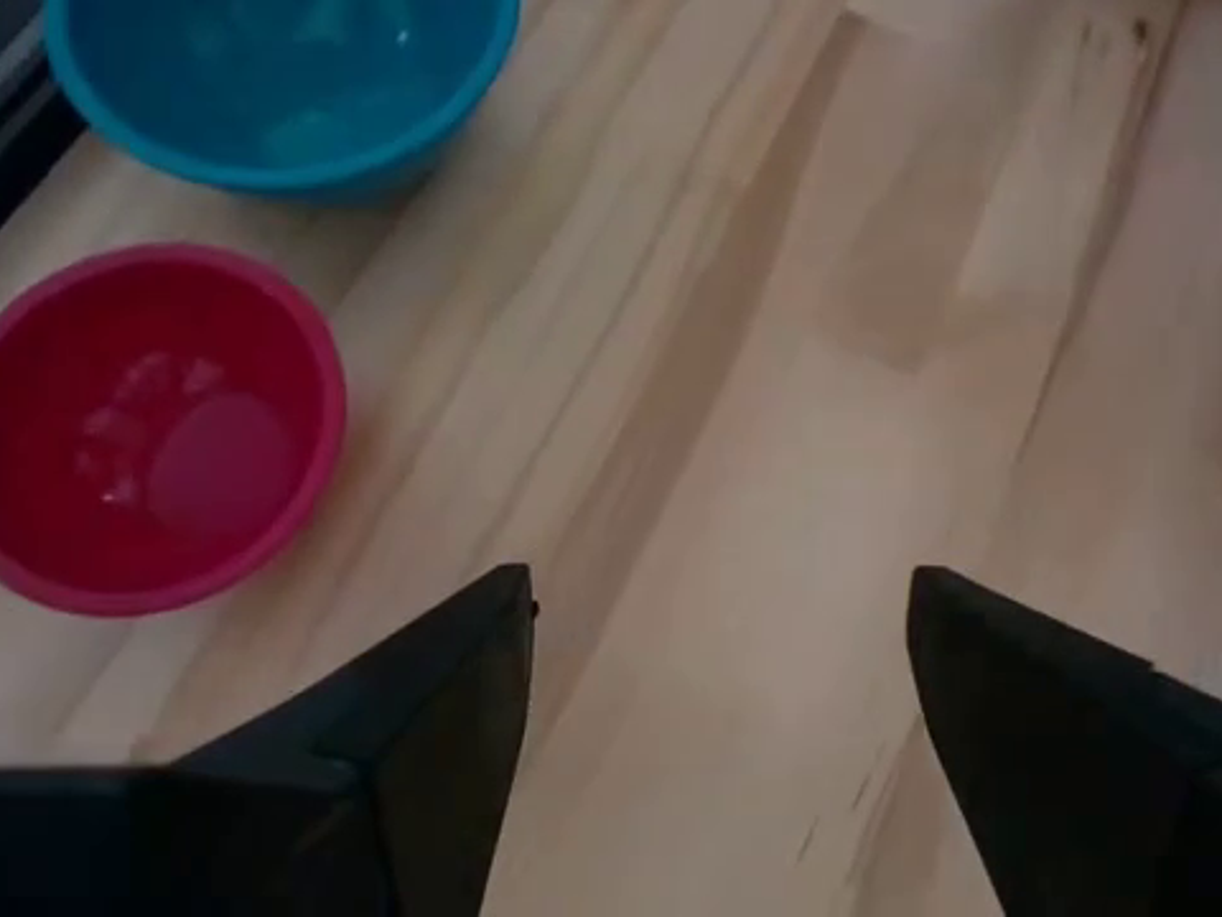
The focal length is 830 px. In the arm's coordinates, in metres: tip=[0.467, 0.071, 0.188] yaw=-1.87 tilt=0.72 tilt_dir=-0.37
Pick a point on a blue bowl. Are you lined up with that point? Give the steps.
Blue bowl: pixel (299, 100)
Where the gripper would land, going straight down: (664, 718)
Offset right in the picture ~ -0.150 m
Offset up in the picture ~ 0.235 m
Picture right, in the arm's axes = (cos(yaw), sin(yaw)) = (cos(-1.87), sin(-1.87)) = (-0.295, -0.956)
Picture up, in the arm's axes = (-sin(yaw), cos(yaw)) = (0.956, -0.295)
Move = offset right * picture right + offset up * picture up = -0.150 * (-0.295, -0.956) + 0.235 * (0.956, -0.295) = (0.269, 0.074) m
Goal = tip + move = (0.467, 0.071) + (0.269, 0.074) = (0.736, 0.145) m
Distance to move = sqrt(0.269**2 + 0.074**2) = 0.279 m
Lined up (within 0.02 m)? 0.279 >= 0.02, so no
